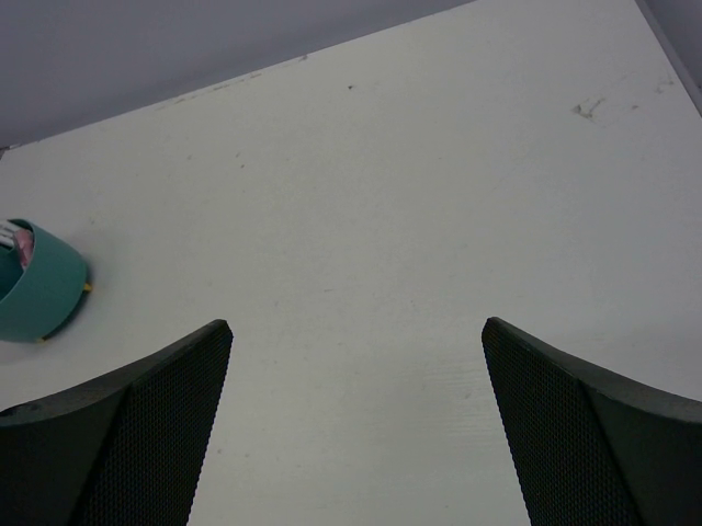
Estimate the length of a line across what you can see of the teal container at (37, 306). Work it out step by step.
True span ≈ 13.6 cm
Opposite edges: (35, 340), (52, 235)
Apparent span = √((52 - 35)² + (340 - 235)²) = 106 px
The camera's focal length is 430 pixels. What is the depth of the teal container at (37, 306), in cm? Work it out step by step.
Depth = focal length × true span / apparent span = 430 × 13.6 / 106 = 55.2 cm
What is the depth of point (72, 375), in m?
0.529
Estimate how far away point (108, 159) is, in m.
0.724
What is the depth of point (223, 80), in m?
0.755
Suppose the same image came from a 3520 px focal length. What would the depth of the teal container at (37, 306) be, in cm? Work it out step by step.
Depth = focal length × true span / apparent span = 3520 × 13.6 / 106 = 451.6 cm
